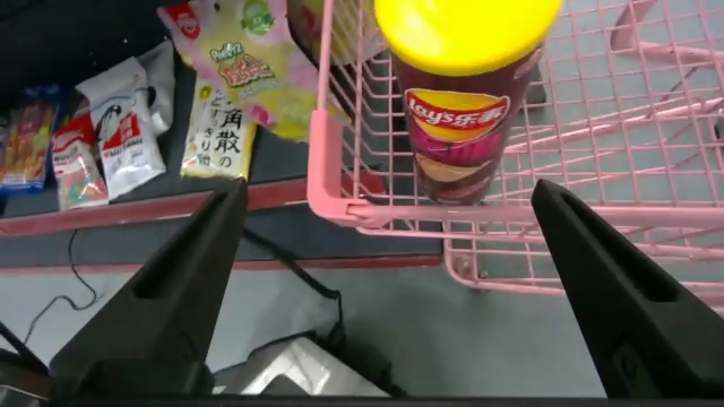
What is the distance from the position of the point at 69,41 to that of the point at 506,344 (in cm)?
105.9

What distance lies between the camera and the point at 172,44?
2.275 feet

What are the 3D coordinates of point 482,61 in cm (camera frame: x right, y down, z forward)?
(4.6, -5.4, 14.1)

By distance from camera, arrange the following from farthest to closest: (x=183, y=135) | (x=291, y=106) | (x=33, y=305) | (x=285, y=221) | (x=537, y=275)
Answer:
(x=33, y=305) > (x=285, y=221) > (x=537, y=275) > (x=183, y=135) > (x=291, y=106)

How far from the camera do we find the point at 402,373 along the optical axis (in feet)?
3.076

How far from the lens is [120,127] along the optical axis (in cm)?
64.5

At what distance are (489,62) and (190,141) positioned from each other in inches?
21.70

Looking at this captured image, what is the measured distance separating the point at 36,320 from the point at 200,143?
4.667 feet

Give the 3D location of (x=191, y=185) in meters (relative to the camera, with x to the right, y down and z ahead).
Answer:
(-0.271, -0.030, 0.607)

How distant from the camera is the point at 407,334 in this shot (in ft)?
3.120

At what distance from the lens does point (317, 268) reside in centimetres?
107.1

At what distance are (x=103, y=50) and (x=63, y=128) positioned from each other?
0.166m

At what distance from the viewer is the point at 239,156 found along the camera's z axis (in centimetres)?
56.0

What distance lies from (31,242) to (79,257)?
31.1 cm

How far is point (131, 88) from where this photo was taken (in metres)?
0.647

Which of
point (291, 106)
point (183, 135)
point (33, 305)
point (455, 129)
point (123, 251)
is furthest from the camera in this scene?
point (33, 305)

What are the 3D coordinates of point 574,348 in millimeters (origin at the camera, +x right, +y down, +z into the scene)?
(456, 308, 801)

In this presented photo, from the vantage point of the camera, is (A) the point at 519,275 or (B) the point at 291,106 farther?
(A) the point at 519,275

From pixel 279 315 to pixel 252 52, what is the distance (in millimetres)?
856

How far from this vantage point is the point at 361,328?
99.9 centimetres

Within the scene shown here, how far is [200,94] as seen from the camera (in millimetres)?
605

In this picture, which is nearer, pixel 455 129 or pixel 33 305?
pixel 455 129

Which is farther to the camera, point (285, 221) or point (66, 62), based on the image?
point (285, 221)
